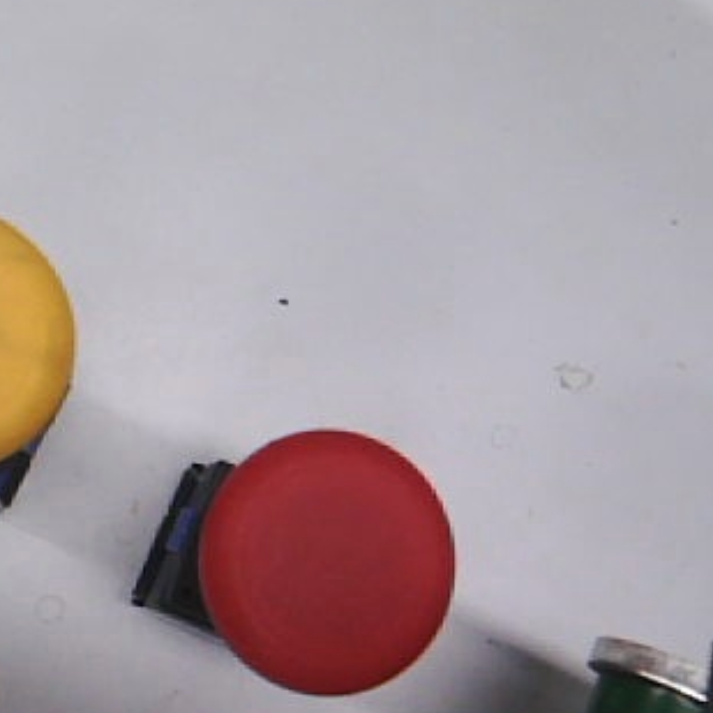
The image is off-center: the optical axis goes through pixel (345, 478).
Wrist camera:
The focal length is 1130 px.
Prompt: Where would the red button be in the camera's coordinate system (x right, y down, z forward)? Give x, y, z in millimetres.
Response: (-3, 9, 164)

